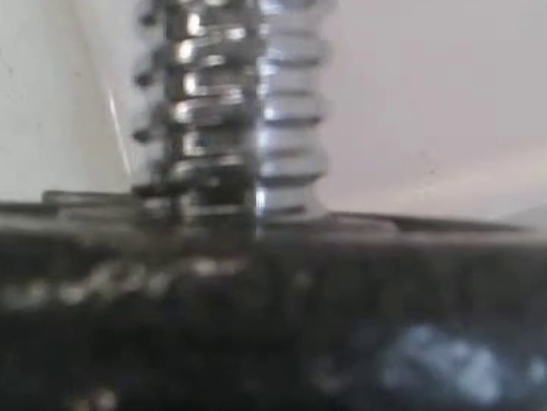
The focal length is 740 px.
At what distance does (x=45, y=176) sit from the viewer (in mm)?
199

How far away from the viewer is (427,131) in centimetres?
23.2

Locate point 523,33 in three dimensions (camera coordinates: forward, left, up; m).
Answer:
(0.256, -0.083, 0.057)

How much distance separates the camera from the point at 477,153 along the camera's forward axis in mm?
232

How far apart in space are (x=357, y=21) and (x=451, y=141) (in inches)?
1.99

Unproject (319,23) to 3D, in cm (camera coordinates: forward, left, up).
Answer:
(23.7, -1.5, 5.8)

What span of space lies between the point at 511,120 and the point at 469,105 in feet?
0.046

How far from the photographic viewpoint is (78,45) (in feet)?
0.716

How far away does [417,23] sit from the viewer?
249mm

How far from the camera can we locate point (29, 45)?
0.215 meters

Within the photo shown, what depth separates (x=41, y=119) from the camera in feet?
0.676

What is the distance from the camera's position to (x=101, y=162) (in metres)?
0.204

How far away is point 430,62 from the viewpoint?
0.243 metres

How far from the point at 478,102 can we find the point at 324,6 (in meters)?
0.058

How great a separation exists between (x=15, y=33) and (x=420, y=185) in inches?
5.02

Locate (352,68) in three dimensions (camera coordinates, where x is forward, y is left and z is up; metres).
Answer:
(0.237, -0.025, 0.043)

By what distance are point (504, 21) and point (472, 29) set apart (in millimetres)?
13

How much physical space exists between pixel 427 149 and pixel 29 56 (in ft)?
0.400
